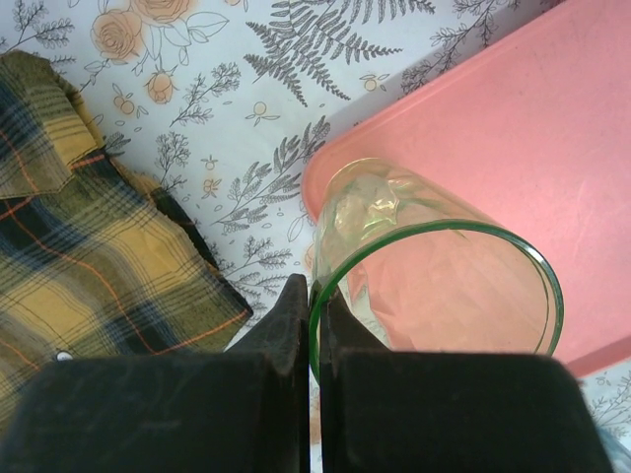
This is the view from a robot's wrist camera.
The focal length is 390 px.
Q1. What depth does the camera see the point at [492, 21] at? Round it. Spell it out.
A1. twenty-three centimetres

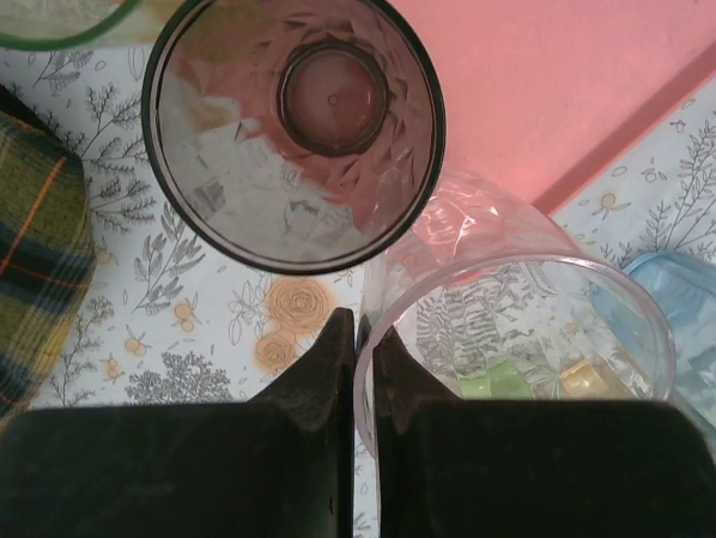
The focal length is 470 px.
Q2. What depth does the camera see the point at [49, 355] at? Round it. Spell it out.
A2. thirty centimetres

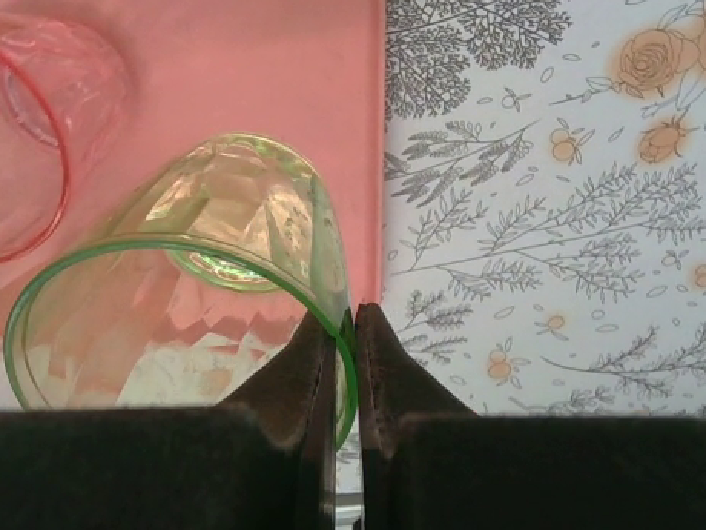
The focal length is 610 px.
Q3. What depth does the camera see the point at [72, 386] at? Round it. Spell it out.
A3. fourteen centimetres

